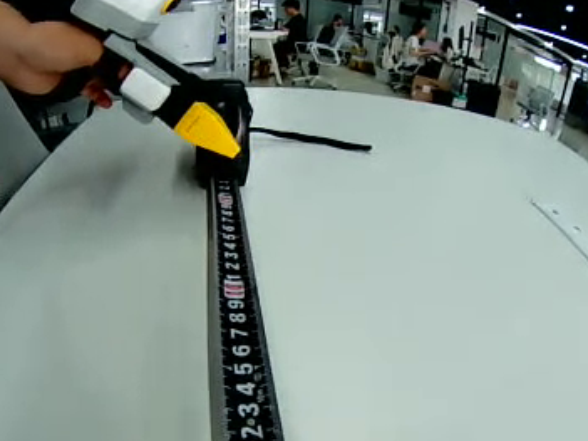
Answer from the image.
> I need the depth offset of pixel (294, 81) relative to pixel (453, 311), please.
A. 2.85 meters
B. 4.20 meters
B.
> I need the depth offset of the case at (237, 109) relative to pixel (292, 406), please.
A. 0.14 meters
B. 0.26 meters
A.
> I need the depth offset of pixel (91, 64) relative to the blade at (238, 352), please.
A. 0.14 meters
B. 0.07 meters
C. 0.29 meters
B.
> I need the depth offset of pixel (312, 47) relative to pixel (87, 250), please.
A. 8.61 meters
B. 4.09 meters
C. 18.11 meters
B.
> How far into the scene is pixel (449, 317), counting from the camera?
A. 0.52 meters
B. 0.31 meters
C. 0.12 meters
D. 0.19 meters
D.
